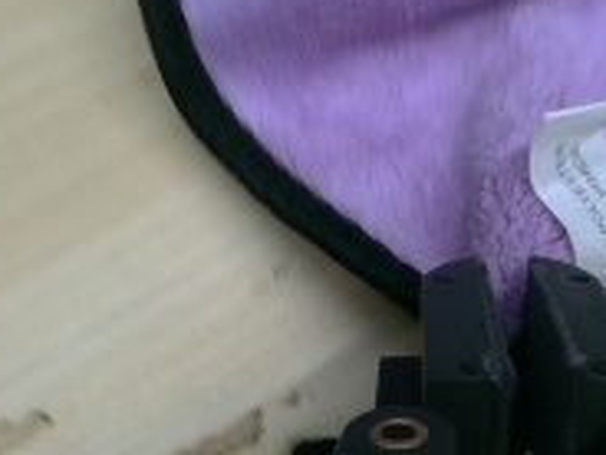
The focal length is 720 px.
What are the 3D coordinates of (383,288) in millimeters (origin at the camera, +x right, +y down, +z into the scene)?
(13, 10, 115)

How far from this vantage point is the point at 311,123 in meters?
0.135

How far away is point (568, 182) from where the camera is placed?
0.117m

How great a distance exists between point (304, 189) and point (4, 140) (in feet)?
0.248

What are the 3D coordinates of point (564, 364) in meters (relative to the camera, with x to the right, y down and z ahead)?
(0.029, 0.015, 0.076)

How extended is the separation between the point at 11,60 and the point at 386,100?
92 millimetres

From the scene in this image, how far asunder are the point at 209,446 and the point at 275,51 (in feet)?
0.253

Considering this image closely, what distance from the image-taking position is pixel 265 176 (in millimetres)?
130

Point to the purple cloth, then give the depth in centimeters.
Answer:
(601, 24), 14.5 centimeters

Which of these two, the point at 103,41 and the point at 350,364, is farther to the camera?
the point at 103,41

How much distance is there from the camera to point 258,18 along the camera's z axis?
15.2 cm

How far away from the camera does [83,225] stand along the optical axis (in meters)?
0.153

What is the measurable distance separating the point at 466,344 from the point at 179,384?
67 mm

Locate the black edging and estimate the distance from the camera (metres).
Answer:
(235, 156), 0.136 metres

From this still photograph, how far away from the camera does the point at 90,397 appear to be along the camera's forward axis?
134mm

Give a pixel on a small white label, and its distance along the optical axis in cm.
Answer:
(594, 189), 11.6 cm

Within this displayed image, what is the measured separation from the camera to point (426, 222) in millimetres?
119

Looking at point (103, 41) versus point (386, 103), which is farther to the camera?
point (103, 41)

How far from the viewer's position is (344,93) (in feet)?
0.458

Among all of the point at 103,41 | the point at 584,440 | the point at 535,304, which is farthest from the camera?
the point at 103,41
